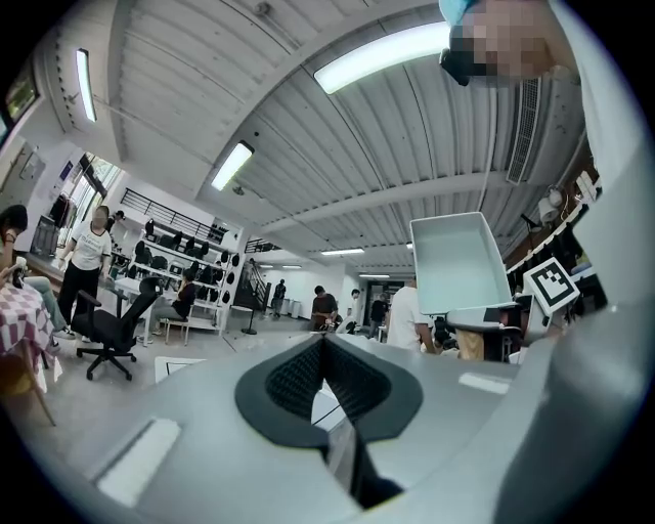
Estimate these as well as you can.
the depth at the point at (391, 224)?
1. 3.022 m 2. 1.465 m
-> 1.
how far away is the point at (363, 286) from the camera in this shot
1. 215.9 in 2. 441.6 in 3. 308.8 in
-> 1.
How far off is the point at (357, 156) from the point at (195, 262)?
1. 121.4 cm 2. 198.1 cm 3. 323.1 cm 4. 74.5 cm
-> 3.
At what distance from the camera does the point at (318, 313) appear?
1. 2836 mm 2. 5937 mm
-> 1.
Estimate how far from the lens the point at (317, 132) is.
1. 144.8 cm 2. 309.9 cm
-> 1.
